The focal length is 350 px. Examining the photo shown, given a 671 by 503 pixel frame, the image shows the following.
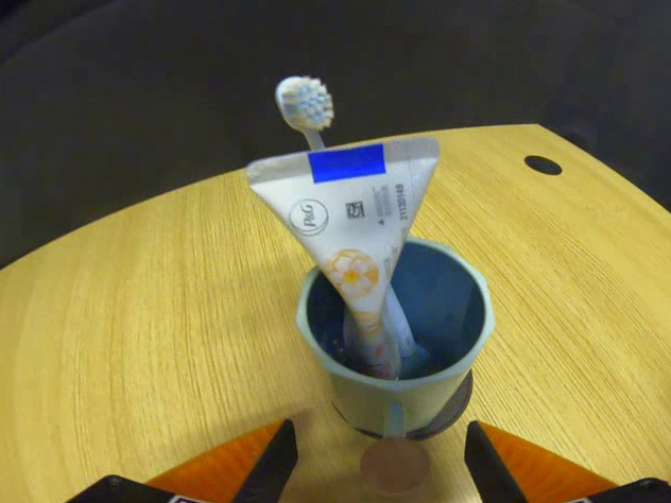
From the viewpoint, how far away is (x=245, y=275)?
28.6cm

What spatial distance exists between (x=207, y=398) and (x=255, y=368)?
0.141 ft

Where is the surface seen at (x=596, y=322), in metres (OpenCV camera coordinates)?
(0.205, 0.058, 0.205)

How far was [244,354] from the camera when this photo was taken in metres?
0.23

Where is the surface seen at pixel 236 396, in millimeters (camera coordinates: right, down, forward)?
(-70, 108, 204)

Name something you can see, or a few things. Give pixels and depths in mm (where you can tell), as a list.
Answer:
- pale blue-green cup (430,398)
- wooden table (123,323): 259 mm
- white toothpaste tube (349,218)

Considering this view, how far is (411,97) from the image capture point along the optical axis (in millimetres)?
384

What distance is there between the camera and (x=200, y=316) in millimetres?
257

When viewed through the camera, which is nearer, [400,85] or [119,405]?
[119,405]

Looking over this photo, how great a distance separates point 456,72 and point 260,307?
39.1 centimetres

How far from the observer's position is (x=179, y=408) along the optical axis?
196 mm

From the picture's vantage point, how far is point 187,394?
0.20 meters

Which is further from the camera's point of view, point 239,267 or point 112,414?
point 239,267

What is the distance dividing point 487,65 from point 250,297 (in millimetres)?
433

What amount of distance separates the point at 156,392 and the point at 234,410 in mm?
66

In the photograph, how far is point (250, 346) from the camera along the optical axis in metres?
0.23

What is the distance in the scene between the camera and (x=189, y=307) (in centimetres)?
26.5
